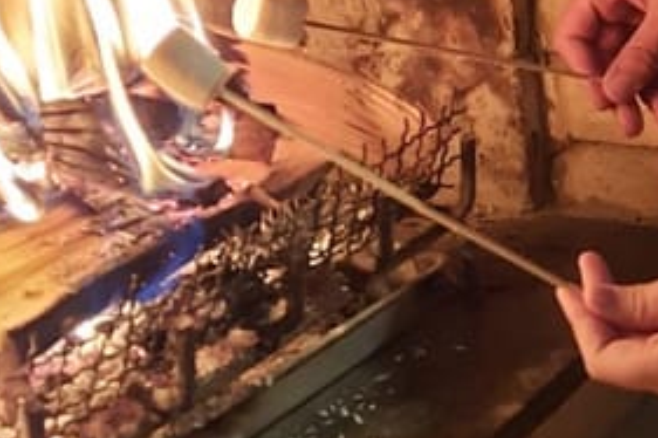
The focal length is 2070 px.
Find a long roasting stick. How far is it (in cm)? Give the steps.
Pixel: (216, 85)
Edges: (155, 52), (558, 286)
Size in pixels = √((558 - 155)² + (286 - 52)²) = 466 px
Actual size ≈ 26.0 cm
Depth = focal length × actual size / size in pixels = 2070 × 26.0 / 466 = 115.5 cm
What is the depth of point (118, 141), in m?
1.20
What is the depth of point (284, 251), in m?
1.17
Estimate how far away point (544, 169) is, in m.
1.36
